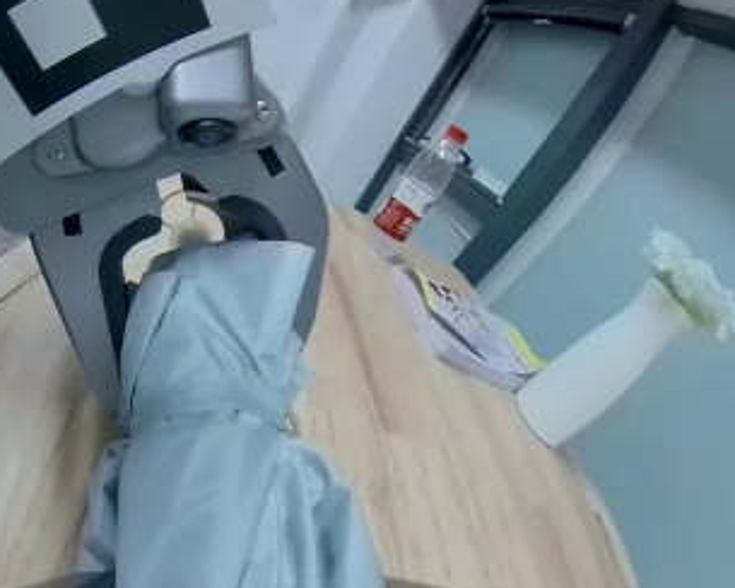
foreground pick, the spot at 331,85 vs the spot at 263,394:
The spot at 263,394
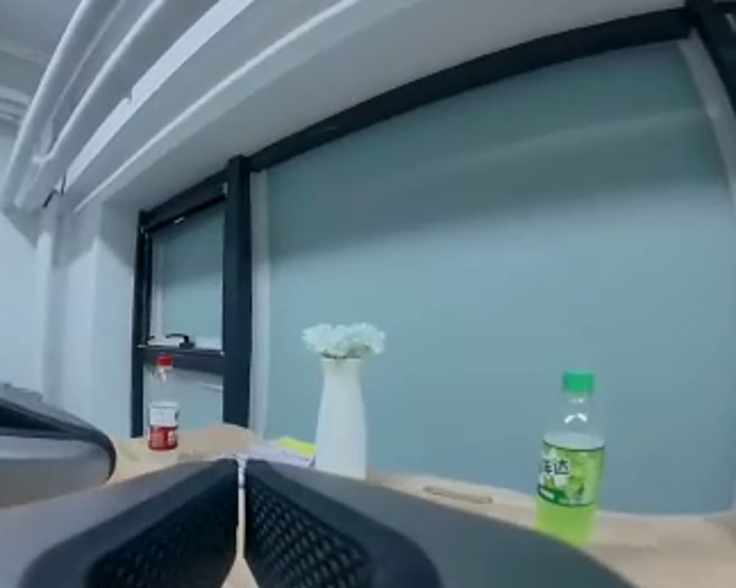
foreground pick, the spot at 253,273 vs the spot at 525,141:
The spot at 525,141
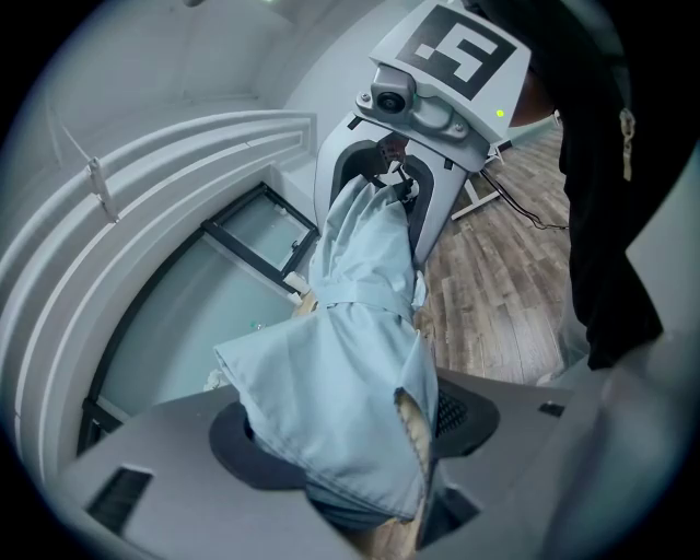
foreground pick, the spot at 432,150 vs the spot at 486,346:
The spot at 432,150
